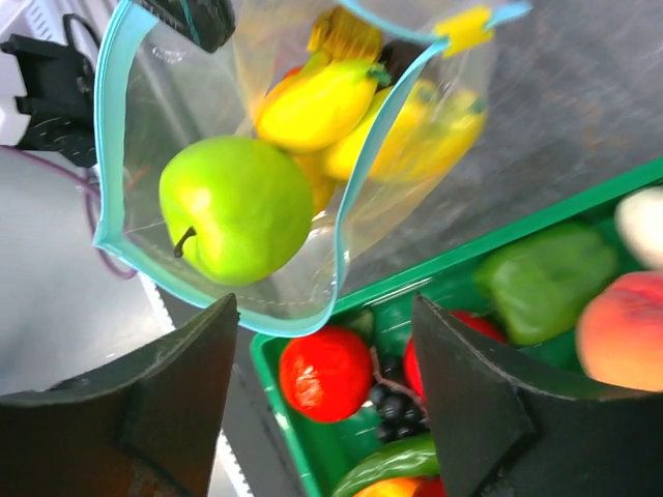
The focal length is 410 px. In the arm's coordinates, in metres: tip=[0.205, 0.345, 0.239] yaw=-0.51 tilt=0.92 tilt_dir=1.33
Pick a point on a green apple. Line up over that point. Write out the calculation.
Green apple: pixel (235, 199)
Spot straight below the gripper: (398, 278)
Gap right in the image ≈ -0.050 m
Gap up in the image ≈ 0.044 m
Image right, in the arm's axes = (cos(yaw), sin(yaw)) = (cos(-0.51), sin(-0.51)) = (0.873, -0.488)
Image up, in the arm's axes = (-sin(yaw), cos(yaw)) = (0.488, 0.873)
Move = gap right * image right + gap up * image up = -0.050 * (0.873, -0.488) + 0.044 * (0.488, 0.873) = (-0.022, 0.063) m
Goal = tip + move = (0.205, 0.345) + (-0.022, 0.063) = (0.183, 0.408) m
Distance to move = sqrt((-0.022)^2 + 0.063^2) = 0.067 m
Lined up already (within 0.02 m)? 0.067 >= 0.02, so no
